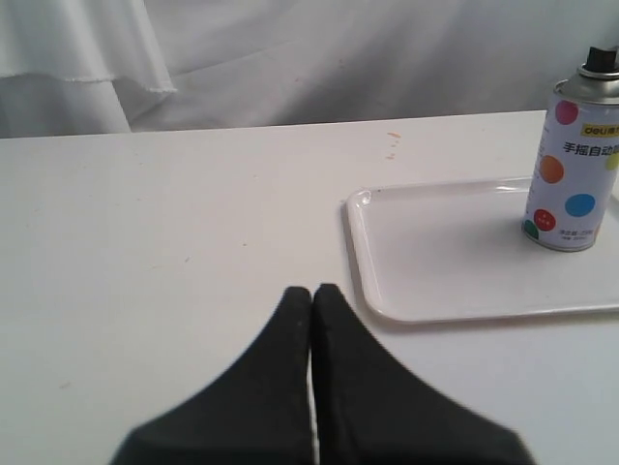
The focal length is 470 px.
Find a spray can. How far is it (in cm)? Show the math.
Location: (573, 165)
Endpoints: (558, 250), (602, 50)
Apparent size = √((602 − 558)² + (250 − 50)²) = 205 px
True size ≈ 16.6 cm
Distance = focal length × true size / apparent size = 470 × 16.6 / 205 = 38.1 cm
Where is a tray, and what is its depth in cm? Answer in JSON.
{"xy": [435, 252], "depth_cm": 42.9}
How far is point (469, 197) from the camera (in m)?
0.502
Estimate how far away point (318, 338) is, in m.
0.095
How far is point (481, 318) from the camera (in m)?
0.356
